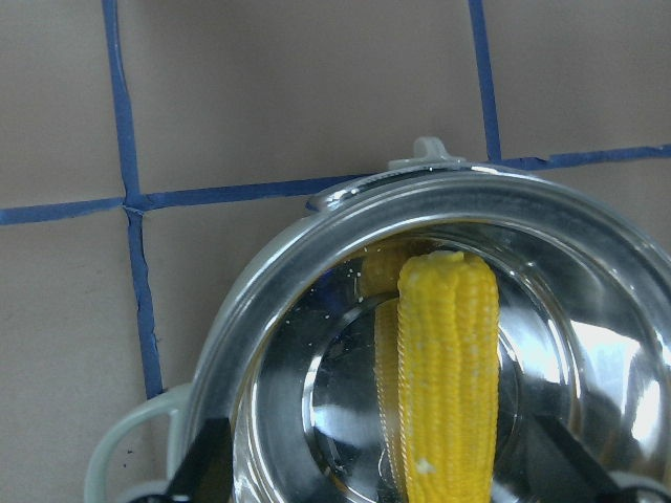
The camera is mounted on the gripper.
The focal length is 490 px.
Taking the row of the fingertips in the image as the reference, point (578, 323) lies above it.
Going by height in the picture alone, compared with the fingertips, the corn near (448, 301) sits higher.
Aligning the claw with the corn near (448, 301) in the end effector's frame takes 0.04 metres to the right and 0.03 metres up.
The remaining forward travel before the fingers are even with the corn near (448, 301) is 0.07 metres.
